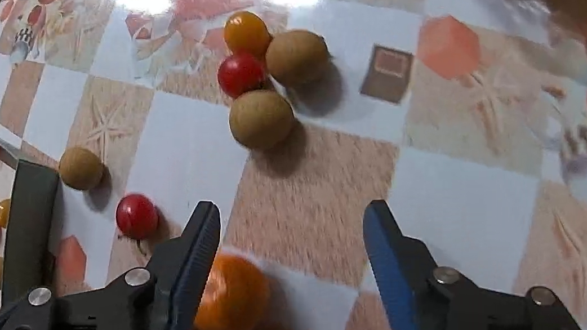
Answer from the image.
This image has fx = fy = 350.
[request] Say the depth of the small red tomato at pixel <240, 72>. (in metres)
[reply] 0.151 metres.
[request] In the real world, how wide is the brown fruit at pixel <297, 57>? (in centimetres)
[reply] The brown fruit at pixel <297, 57>: about 2.7 centimetres.
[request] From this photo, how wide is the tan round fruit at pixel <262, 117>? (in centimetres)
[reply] It measures about 2.6 centimetres.
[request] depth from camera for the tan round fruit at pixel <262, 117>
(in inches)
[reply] Its depth is about 5.5 inches.
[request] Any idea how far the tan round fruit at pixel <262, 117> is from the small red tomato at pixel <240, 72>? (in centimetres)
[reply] 2.6 centimetres or so.
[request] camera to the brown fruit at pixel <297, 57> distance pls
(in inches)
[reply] It's 5.6 inches away.
